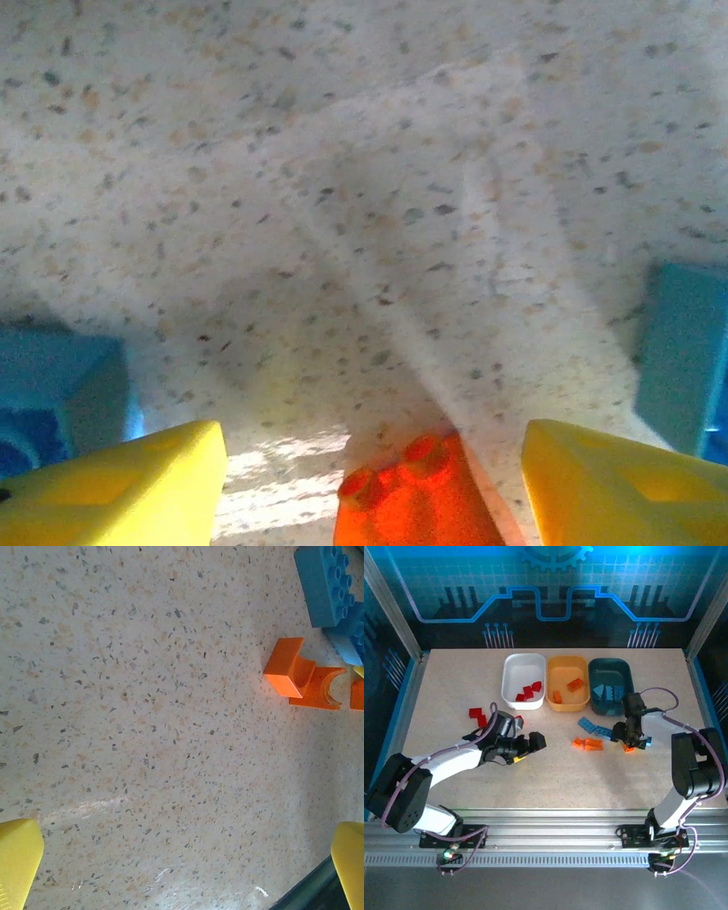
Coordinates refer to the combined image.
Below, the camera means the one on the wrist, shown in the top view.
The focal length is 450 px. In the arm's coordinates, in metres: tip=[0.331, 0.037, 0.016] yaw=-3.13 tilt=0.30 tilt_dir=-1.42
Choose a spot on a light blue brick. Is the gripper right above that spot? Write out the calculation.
Light blue brick: pixel (57, 392)
Going straight down, the gripper lands at: (373, 427)
Error right in the image ≈ -0.052 m
Error up in the image ≈ 0.020 m
Image right, in the arm's axes = (cos(yaw), sin(yaw)) = (cos(-3.13), sin(-3.13)) = (-1.000, -0.012)
Image up, in the arm's axes = (-sin(yaw), cos(yaw)) = (0.012, -1.000)
Move = error right · image right + error up · image up = -0.052 · (-1.000, -0.012) + 0.020 · (0.012, -1.000) = (0.052, -0.019) m
Goal = tip + move = (0.331, 0.037) + (0.052, -0.019) = (0.383, 0.018) m
Distance to move = √(0.052² + (-0.019)²) = 0.055 m
Lined up (within 0.02 m)? 0.055 ≥ 0.02, so no
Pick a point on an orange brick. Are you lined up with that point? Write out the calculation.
Orange brick: pixel (416, 497)
Going straight down, the gripper lands at: (373, 427)
Error right in the image ≈ 0.009 m
Error up in the image ≈ -0.008 m
Image right, in the arm's axes = (cos(yaw), sin(yaw)) = (cos(-3.13), sin(-3.13)) = (-1.000, -0.012)
Image up, in the arm's axes = (-sin(yaw), cos(yaw)) = (0.012, -1.000)
Move = error right · image right + error up · image up = 0.009 · (-1.000, -0.012) + (-0.008) · (0.012, -1.000) = (-0.009, 0.008) m
Goal = tip + move = (0.331, 0.037) + (-0.009, 0.008) = (0.322, 0.045) m
Distance to move = √((-0.009)² + 0.008²) = 0.012 m
Lined up (within 0.02 m)? 0.012 < 0.02, so yes
